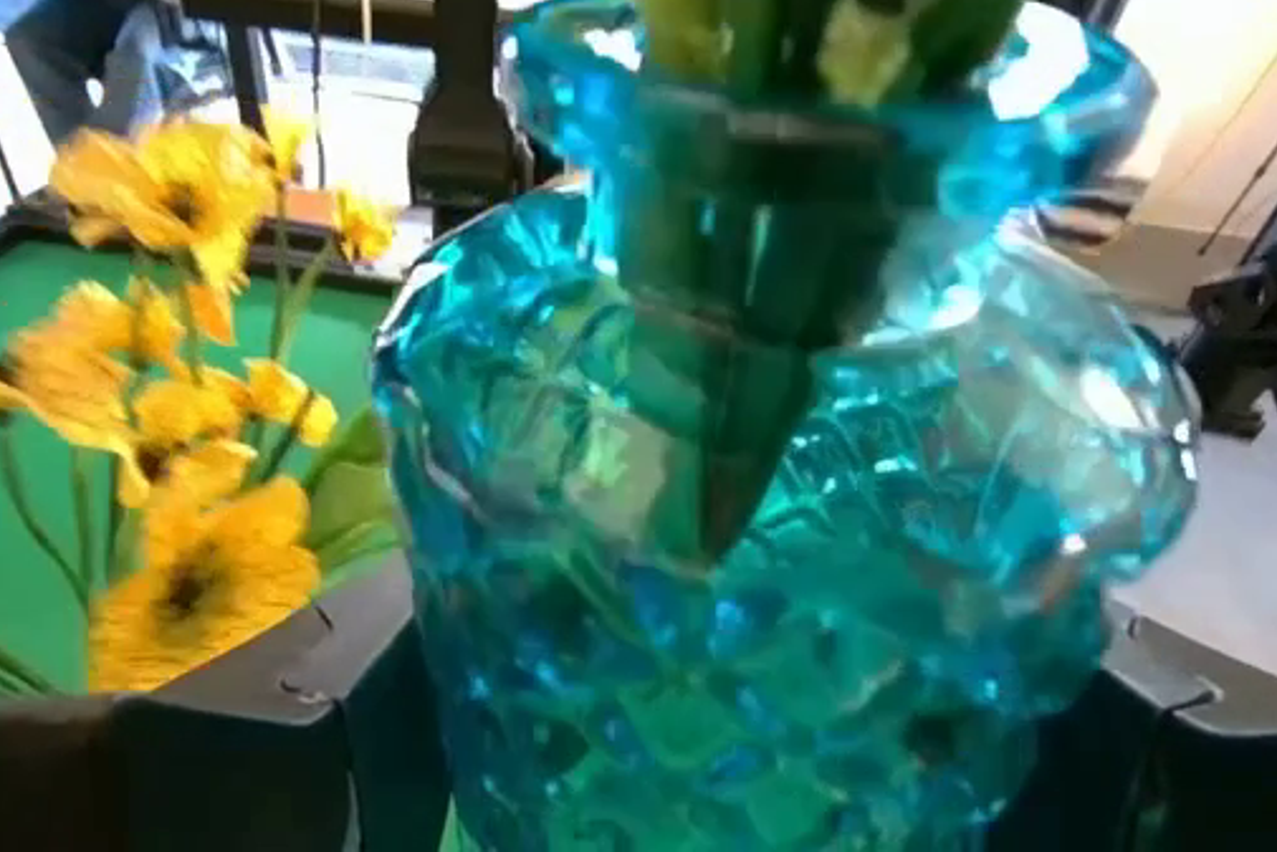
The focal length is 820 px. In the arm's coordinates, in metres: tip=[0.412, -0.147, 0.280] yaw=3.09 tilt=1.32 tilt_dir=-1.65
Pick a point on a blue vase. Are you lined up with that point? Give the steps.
Blue vase: pixel (790, 524)
Going straight down, the gripper lands: below the picture
Gap right in the picture ≈ -0.003 m
Gap up in the picture ≈ -0.035 m (measured parallel to the ground, though from here the point appears above the landing spot)
Picture right, in the arm's axes = (cos(yaw), sin(yaw)) = (cos(3.09), sin(3.09)) = (-0.999, 0.052)
Picture up, in the arm's axes = (-sin(yaw), cos(yaw)) = (-0.052, -0.999)
Move = gap right × picture right + gap up × picture up = -0.003 × (-0.999, 0.052) + (-0.035) × (-0.052, -0.999) = (0.005, 0.035) m
New position = tip + move = (0.412, -0.147) + (0.005, 0.035) = (0.417, -0.112) m
Length of the move = √(0.005² + 0.035²) = 0.035 m
Lined up (within 0.02 m)? 0.035 ≥ 0.02, so no
